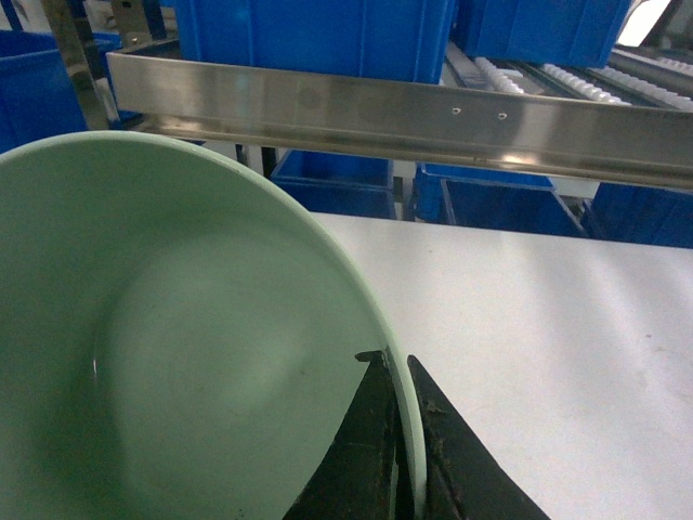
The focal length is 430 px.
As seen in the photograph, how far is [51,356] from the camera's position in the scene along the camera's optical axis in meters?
0.119

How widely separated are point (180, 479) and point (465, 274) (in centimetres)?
47.1

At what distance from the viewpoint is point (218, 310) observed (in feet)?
0.390

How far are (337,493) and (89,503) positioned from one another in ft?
0.316

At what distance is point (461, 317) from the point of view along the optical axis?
19.49 inches

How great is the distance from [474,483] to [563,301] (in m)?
0.521

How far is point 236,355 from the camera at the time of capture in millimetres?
119

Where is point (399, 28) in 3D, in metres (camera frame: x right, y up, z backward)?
(0.051, 0.277, -0.495)

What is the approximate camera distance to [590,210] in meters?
1.142

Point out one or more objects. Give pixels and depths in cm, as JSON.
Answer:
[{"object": "white tabletop", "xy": [541, 324], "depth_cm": 49.6}, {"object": "pale green bowl", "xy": [162, 358], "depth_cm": 12.3}, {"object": "large blue crate", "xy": [313, 33], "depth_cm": 50.6}]

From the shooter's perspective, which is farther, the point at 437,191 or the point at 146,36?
the point at 437,191

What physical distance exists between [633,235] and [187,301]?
102.8 cm

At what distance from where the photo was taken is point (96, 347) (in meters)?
0.126

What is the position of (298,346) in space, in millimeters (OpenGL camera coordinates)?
(-15, -20, -115)

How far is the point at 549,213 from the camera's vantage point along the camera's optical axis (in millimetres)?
1252

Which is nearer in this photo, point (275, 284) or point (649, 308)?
point (275, 284)

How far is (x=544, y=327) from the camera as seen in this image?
1.620ft

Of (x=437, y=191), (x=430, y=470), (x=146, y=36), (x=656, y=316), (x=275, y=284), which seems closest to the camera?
(x=430, y=470)
